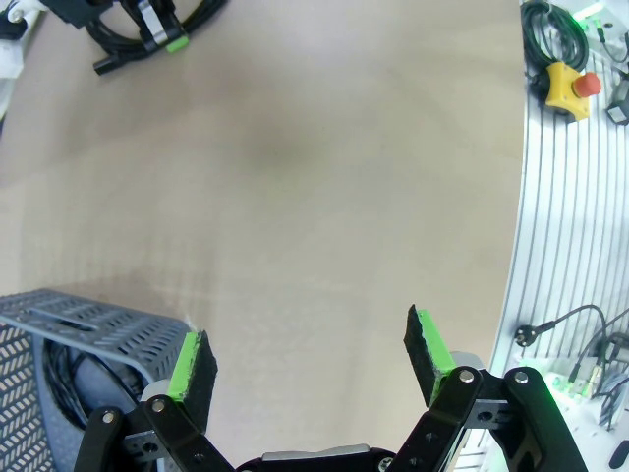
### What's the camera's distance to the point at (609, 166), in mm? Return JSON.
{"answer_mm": 491}

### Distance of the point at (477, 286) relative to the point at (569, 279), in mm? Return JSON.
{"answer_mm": 314}

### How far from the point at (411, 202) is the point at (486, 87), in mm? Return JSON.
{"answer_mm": 156}

